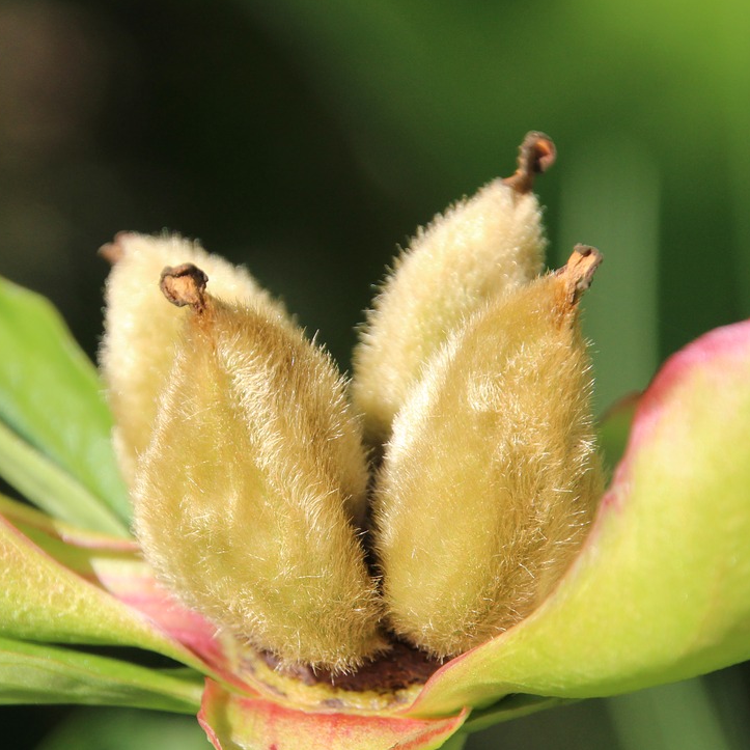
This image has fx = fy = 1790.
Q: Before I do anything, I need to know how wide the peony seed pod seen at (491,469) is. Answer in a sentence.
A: A gripper closing on the peony seed pod seen at (491,469) needs an opening of about 1.2 centimeters.
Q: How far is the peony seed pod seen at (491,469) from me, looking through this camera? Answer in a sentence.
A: The range from the camera to the peony seed pod seen at (491,469) is 9.9 centimeters.
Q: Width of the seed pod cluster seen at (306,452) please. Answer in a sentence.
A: Edge to edge, the seed pod cluster seen at (306,452) spans 2.6 centimeters.
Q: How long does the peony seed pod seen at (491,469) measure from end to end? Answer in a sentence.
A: The longest visible dimension of the peony seed pod seen at (491,469) is 2.4 centimeters.
